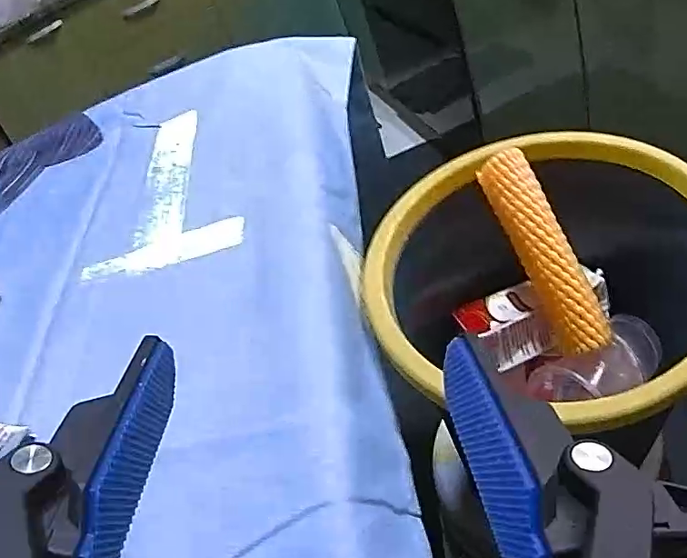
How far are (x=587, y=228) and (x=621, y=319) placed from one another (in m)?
0.075

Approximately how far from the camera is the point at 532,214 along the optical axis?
1.113 feet

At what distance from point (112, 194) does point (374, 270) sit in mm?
230

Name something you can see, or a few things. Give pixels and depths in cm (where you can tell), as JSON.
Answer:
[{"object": "clear cup", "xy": [615, 359]}, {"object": "orange foam sleeve", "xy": [542, 259], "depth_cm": 33.7}, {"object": "red-and-white wrapper", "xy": [499, 322], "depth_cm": 39.4}, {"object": "counter", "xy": [216, 340], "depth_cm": 26.9}]

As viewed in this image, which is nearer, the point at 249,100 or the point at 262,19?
the point at 249,100

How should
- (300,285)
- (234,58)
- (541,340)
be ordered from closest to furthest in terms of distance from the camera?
(300,285) → (541,340) → (234,58)

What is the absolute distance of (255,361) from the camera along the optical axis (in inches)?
9.93

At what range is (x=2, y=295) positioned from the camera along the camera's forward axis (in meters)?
0.364

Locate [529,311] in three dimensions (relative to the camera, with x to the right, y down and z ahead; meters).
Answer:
(0.134, 0.025, 0.391)

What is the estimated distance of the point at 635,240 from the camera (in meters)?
0.366

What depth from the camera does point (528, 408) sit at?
0.094 m

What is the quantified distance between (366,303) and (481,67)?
35.14 inches

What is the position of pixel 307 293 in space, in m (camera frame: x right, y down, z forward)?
(-0.017, 0.007, 0.274)

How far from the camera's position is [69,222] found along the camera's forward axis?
407mm

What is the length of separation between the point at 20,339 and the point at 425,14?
1.134 metres

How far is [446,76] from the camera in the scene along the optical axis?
4.120 ft

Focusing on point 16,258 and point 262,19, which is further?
point 262,19

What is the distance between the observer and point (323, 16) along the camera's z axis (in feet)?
5.780
